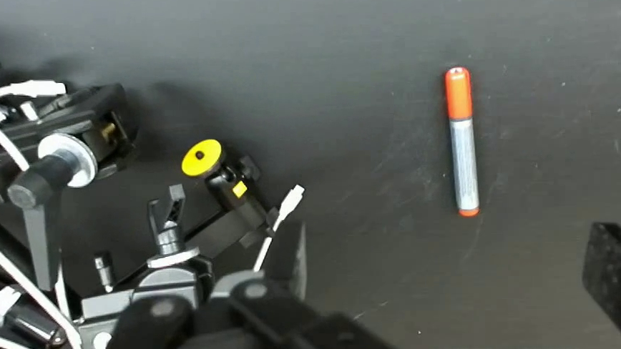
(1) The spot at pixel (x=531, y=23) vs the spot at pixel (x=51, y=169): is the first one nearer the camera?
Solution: no
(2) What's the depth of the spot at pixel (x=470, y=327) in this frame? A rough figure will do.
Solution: 530 millimetres
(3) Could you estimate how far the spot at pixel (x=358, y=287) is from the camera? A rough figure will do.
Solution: 506 millimetres
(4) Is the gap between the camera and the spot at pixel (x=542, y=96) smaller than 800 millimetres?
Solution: yes
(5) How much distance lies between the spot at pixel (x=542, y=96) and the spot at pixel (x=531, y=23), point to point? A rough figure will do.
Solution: 61 millimetres
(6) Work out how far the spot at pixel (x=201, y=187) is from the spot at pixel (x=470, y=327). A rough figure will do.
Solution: 306 millimetres
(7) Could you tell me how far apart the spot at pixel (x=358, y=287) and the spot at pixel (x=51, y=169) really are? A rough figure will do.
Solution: 296 millimetres
